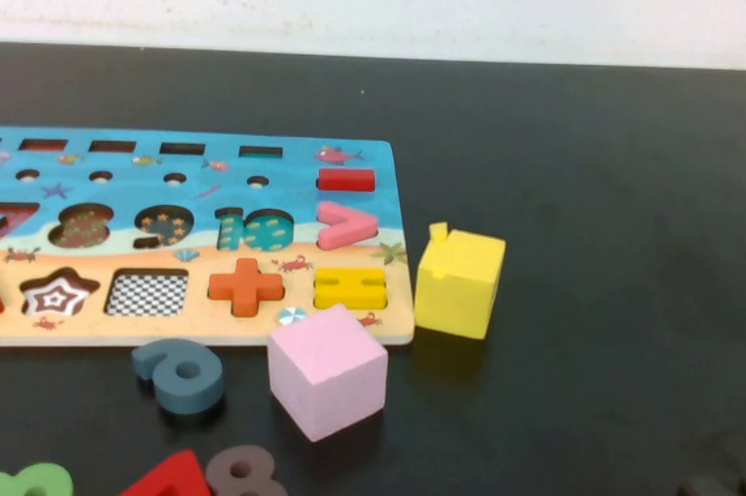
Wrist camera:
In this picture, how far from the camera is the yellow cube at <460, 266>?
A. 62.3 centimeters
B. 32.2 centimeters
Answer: B.
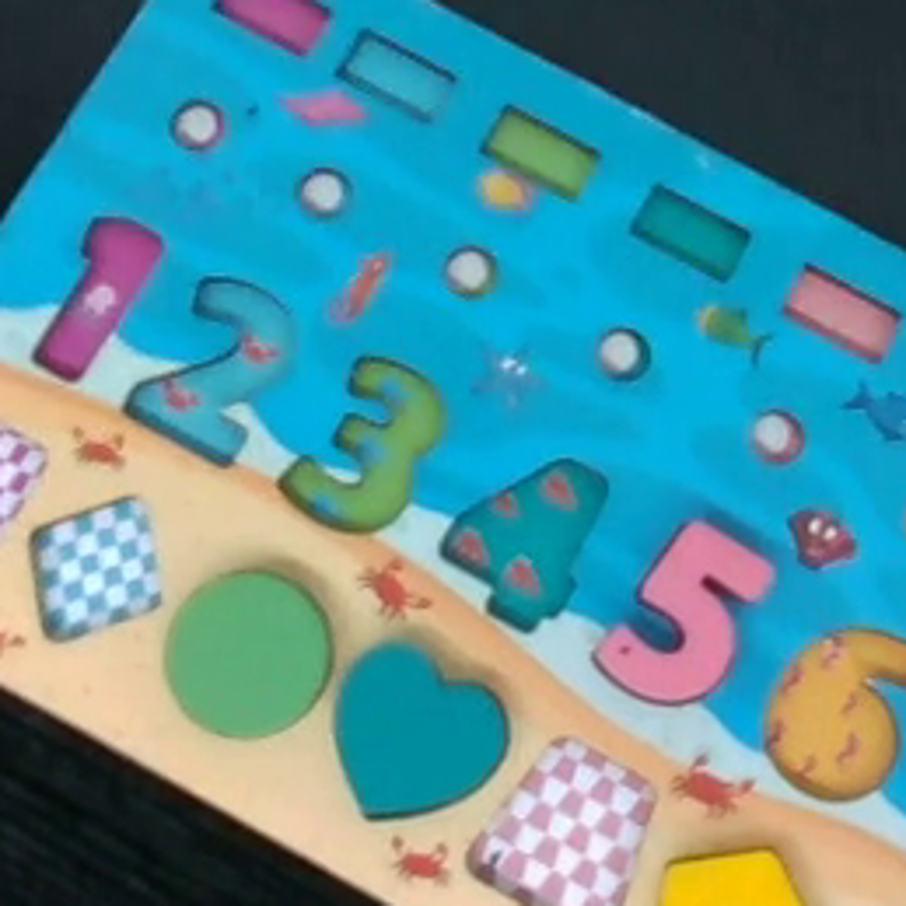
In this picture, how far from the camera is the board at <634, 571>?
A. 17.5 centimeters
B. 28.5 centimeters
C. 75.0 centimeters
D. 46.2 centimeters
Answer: D.
